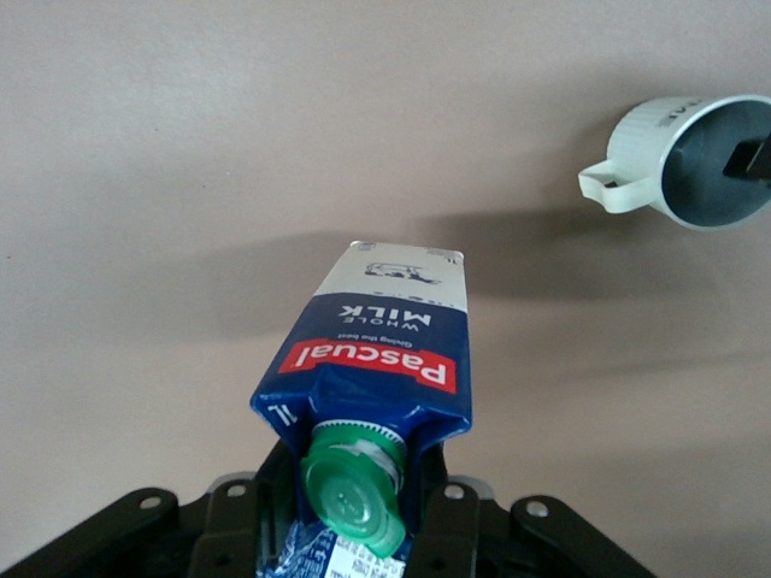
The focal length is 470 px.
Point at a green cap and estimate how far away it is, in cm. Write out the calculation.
Location: (352, 469)
Edges: (352, 421), (354, 541)
Apparent size = √((354 − 352)² + (541 − 421)²) = 120 px
Physical size ≈ 3.2 cm
Depth = focal length × physical size / apparent size = 470 × 3.2 / 120 = 12.5 cm
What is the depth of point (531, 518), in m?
0.104
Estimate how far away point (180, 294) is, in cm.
45.0
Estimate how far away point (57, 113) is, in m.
0.386
